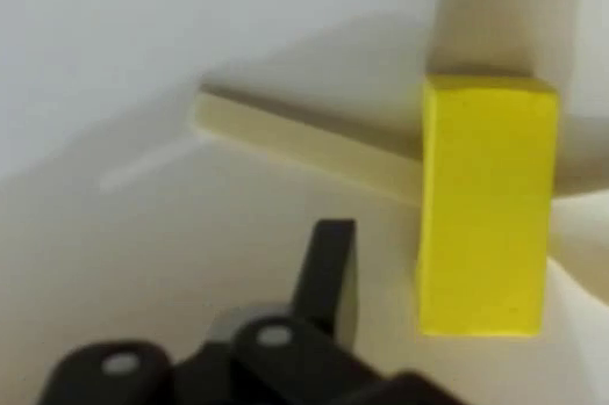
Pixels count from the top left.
the bright yellow block located at (486, 113) estimated length (meters):
0.06
the bright yellow block located at (486, 113) distance from viewpoint (meters):
0.20
width across the bright yellow block located at (486, 113) (meters):
0.03
